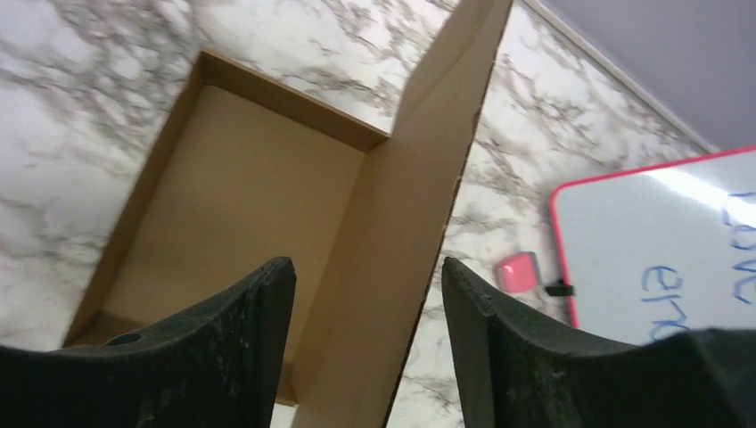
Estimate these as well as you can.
Query: Which vertical edge of the frame is the closest one to the pink eraser, left or right?
Result: Right
Query: If you stood in front of the camera looking at it, would the pink eraser be on your right?
Result: No
